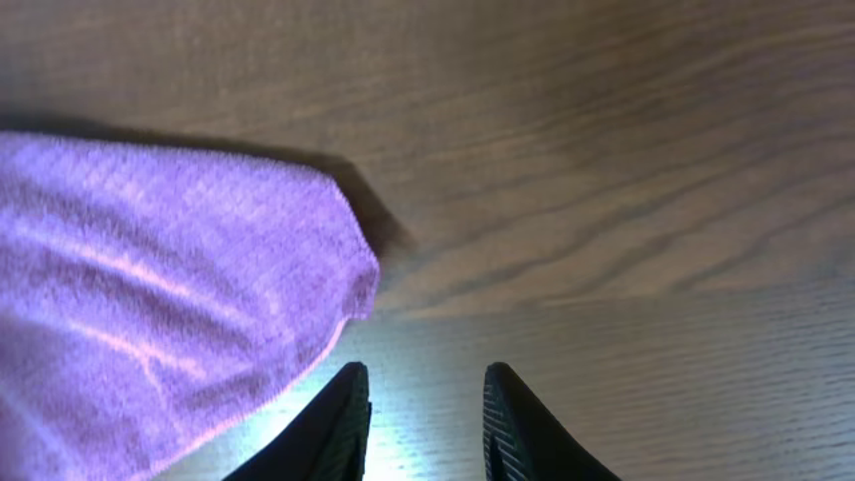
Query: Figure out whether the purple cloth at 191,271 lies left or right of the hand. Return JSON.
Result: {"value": "left"}
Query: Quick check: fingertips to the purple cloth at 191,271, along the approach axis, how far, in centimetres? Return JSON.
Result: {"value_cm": 12.2}
